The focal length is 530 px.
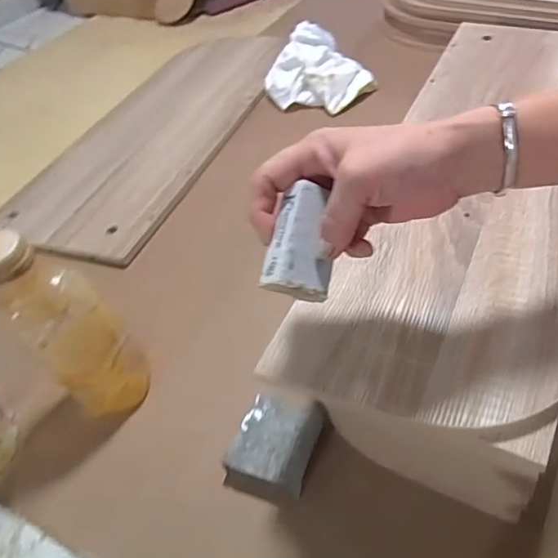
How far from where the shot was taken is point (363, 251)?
33.3cm

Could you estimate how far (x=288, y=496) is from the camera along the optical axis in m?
0.47

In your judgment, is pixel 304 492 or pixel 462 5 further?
pixel 462 5

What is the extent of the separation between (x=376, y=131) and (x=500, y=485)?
270 millimetres

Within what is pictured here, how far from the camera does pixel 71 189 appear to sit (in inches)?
32.93

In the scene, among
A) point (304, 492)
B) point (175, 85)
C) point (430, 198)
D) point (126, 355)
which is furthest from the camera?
point (175, 85)

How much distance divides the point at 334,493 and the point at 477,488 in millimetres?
126

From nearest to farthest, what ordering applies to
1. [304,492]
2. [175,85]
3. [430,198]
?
1. [430,198]
2. [304,492]
3. [175,85]

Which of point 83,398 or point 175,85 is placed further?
point 175,85

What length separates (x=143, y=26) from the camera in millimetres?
1214

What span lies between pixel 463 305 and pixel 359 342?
0.09m

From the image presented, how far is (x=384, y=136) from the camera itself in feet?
0.96

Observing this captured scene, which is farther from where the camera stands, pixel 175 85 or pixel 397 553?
pixel 175 85

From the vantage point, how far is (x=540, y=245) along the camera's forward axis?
1.359 feet

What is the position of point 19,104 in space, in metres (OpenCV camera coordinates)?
(-0.469, -0.336, 1.119)

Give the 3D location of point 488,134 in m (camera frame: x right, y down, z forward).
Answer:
(0.123, -0.084, 0.284)

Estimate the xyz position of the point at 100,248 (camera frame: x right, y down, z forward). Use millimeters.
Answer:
(-207, -40, 716)

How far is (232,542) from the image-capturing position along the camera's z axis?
458mm

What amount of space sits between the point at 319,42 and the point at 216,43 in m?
0.31

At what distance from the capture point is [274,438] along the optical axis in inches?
18.91

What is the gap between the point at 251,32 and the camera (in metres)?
1.12

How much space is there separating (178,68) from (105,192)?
0.38 m

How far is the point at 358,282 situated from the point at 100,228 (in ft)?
1.41
